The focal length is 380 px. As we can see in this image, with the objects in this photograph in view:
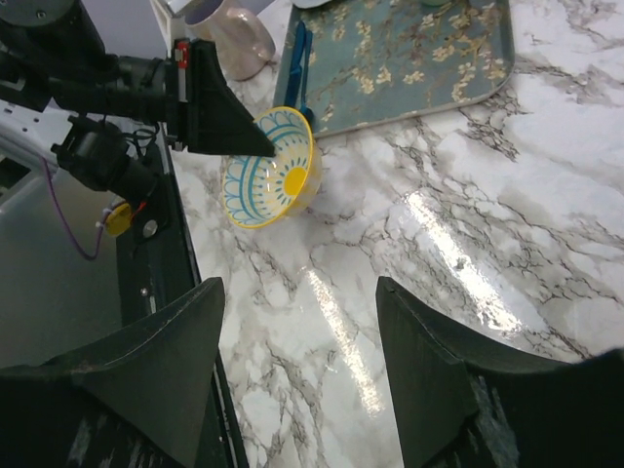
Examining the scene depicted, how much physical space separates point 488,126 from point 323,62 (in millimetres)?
266

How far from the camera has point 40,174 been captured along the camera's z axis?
32.86 inches

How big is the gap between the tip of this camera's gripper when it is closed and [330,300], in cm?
25.9

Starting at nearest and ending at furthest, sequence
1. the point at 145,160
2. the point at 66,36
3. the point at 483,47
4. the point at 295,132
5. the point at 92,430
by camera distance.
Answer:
the point at 92,430 < the point at 66,36 < the point at 295,132 < the point at 483,47 < the point at 145,160

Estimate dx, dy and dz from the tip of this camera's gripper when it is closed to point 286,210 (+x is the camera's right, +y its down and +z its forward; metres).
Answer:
(-0.019, -0.043, 0.193)

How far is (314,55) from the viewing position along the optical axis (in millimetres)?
569

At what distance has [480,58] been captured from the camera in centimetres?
43.2

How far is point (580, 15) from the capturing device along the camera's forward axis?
401mm

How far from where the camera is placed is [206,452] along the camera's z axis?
39.0 cm

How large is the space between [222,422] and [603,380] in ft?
1.40

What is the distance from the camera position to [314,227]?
1.476ft

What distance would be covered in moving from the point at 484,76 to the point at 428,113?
70 mm

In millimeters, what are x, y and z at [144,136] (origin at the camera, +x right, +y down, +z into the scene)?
(-303, -179, 679)

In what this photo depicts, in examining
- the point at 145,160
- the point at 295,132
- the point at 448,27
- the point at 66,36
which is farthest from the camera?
the point at 145,160

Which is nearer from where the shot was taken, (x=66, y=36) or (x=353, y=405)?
(x=66, y=36)

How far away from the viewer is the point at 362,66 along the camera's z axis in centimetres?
51.0

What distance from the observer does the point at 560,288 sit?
1.021 ft

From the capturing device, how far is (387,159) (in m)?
0.44

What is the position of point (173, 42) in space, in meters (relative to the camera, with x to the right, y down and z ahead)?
(-0.121, -0.166, 0.325)

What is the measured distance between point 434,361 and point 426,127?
401mm

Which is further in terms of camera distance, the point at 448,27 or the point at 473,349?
the point at 448,27

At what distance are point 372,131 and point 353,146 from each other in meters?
0.03

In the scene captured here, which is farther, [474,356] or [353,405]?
[353,405]

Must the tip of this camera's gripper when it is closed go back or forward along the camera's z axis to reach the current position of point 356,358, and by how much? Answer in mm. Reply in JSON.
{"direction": "forward", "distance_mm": 217}

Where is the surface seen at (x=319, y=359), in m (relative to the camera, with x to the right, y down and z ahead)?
(0.005, 0.123, 0.382)

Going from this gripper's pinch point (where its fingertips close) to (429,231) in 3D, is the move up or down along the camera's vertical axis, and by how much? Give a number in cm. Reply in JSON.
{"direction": "up", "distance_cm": 2.4}

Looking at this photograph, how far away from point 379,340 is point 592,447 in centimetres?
33.4
